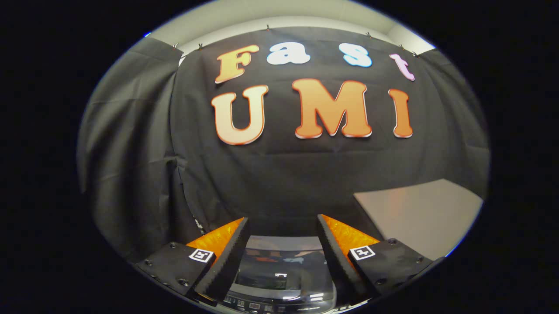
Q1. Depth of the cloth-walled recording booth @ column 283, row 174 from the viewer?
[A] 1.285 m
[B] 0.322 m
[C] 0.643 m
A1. [C] 0.643 m

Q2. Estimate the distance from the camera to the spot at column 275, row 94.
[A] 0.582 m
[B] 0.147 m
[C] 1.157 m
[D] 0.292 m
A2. [A] 0.582 m

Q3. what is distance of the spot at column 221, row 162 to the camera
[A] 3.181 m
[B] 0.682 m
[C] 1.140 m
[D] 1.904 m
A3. [B] 0.682 m

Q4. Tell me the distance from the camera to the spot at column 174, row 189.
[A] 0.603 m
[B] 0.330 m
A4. [A] 0.603 m

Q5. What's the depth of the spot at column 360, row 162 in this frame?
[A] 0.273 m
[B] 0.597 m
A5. [B] 0.597 m

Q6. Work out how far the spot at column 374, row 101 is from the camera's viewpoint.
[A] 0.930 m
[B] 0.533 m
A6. [B] 0.533 m

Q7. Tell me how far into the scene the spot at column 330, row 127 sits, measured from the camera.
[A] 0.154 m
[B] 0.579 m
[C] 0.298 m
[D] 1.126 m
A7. [B] 0.579 m

